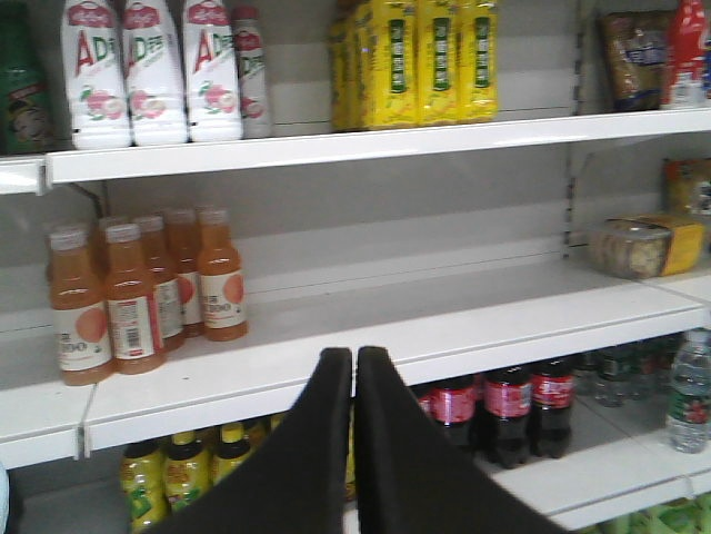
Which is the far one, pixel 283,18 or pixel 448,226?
Pixel 448,226 is further away.
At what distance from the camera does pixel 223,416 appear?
I'd estimate 65.9 centimeters.
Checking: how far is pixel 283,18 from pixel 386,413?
91.7 centimeters or so.
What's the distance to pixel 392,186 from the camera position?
That's 103.1 centimeters.
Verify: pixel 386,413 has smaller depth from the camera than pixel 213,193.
yes
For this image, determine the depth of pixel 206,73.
Estimated at 65.2 centimeters.
